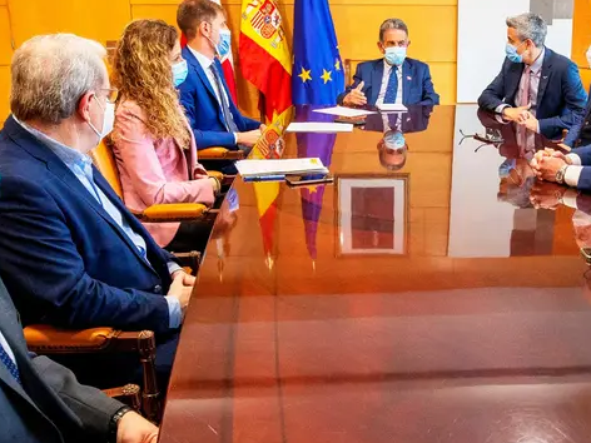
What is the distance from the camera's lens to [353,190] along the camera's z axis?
2.52 m

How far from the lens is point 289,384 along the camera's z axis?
1258 mm

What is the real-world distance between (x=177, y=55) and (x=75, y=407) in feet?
6.63

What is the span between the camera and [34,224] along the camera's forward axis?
195 centimetres

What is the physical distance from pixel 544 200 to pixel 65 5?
460 centimetres

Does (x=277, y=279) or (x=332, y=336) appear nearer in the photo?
(x=332, y=336)

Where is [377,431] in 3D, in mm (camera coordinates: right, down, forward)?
(117, 301, 1099)

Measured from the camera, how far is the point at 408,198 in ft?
7.84

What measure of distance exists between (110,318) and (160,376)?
8.5 inches

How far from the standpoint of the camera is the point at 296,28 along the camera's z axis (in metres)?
5.81

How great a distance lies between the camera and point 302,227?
214cm

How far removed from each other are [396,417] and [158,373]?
1128 millimetres

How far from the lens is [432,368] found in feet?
4.15

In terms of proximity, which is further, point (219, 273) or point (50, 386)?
point (219, 273)

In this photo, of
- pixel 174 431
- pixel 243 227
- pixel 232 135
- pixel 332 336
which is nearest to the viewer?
pixel 174 431

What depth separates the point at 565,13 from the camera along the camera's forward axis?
18.8 ft

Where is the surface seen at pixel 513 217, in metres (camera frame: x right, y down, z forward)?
(0.62, -0.01, 2.16)

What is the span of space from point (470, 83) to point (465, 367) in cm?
501

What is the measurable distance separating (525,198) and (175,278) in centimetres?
108

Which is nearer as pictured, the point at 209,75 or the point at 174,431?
the point at 174,431

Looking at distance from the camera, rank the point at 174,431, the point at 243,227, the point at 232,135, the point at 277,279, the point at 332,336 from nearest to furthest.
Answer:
1. the point at 174,431
2. the point at 332,336
3. the point at 277,279
4. the point at 243,227
5. the point at 232,135

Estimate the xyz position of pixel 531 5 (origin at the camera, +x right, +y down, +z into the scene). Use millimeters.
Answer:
(1764, -1623, 5727)

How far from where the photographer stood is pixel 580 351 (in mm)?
1285
